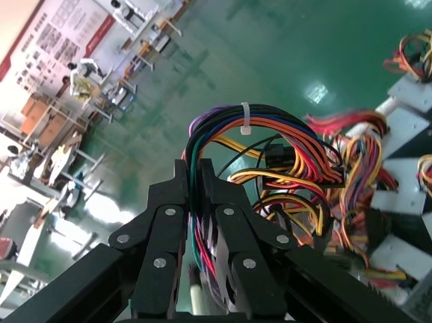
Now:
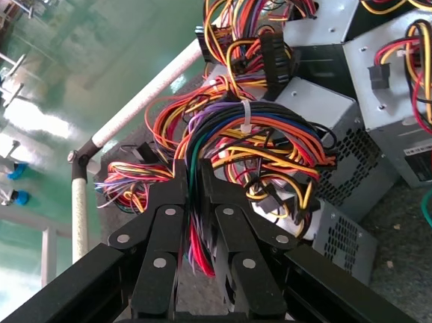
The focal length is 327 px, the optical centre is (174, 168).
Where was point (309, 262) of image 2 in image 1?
on the gripper
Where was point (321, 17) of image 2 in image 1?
[401, 192]
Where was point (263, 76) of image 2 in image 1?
[366, 235]
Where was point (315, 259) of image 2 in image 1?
on the gripper
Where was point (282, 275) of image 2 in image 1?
on the gripper
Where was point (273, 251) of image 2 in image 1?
on the gripper
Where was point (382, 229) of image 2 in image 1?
out of view
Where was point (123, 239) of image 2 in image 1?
on the gripper
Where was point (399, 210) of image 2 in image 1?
out of view
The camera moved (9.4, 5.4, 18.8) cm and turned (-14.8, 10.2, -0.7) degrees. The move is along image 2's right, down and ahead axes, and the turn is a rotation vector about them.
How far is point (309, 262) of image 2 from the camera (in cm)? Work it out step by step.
Same point in image 1: it moves with the camera, so can't triangulate
Depth by eye ≈ 9.7 cm
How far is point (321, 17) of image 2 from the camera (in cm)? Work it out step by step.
Same point in image 1: (401, 192)
Lens distortion: small
Corrected for the turn = (401, 192) rotated by (14.8, -10.2, 0.7) degrees = (326, 111)
Shift in y = 111 − 17 = 94 px
Pixels from centre = 111 − 168 = -57 px
Depth = (focal length × move down − pixels from centre × move ahead) / shift = (327 × 5.4 − (-57) × 18.8) / 94 = (1765.8 − (-1071.6)) / 94 = 2837.4 / 94 = 30.2 cm
